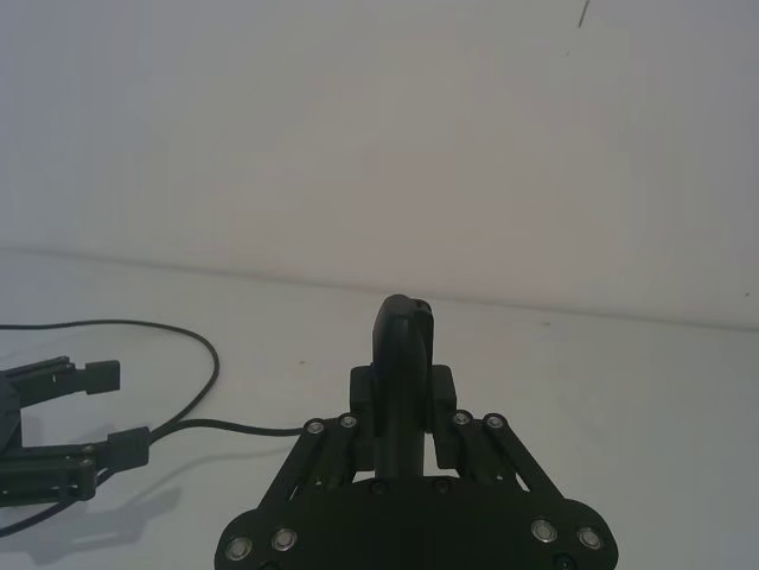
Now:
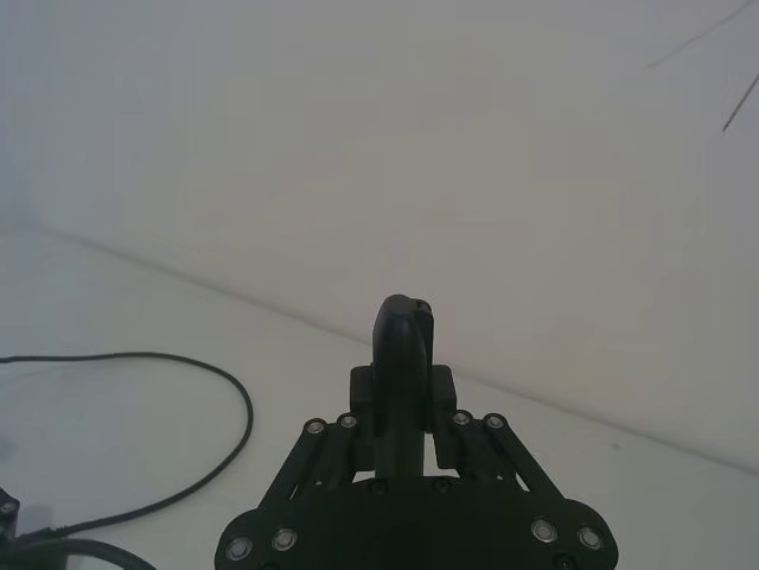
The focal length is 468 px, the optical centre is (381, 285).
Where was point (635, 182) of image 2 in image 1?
[514, 86]
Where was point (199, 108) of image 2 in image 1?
[112, 94]
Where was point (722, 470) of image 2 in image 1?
[636, 325]
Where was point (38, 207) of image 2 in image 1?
out of view
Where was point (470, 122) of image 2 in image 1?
[362, 59]
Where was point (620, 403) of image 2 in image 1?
[546, 289]
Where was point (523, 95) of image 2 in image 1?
[403, 25]
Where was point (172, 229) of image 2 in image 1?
[114, 218]
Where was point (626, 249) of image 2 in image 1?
[521, 149]
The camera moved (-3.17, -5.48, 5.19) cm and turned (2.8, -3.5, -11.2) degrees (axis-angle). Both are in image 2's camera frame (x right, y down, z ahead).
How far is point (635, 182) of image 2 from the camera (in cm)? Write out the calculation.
Match in image 1: (514, 86)
Lens distortion: small
Without the rotation = (514, 86) rotated by (-2.8, 3.5, 11.2) degrees = (577, 141)
Parallax in x = 577 - 635 = -58 px
Pixels from centre = 577 - 381 = 196 px
Depth = (focal length * move right - pixels from centre * move ahead) / parallax = (468 * (-3.17) - 196 * 5.19) / (-58) = (-1483.56 - 1017.24) / (-58) = -2500.8 / (-58) = 43.1 cm
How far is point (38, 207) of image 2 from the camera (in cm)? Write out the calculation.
Match in image 1: out of view, so can't triangulate
Depth ≈ 69.3 cm
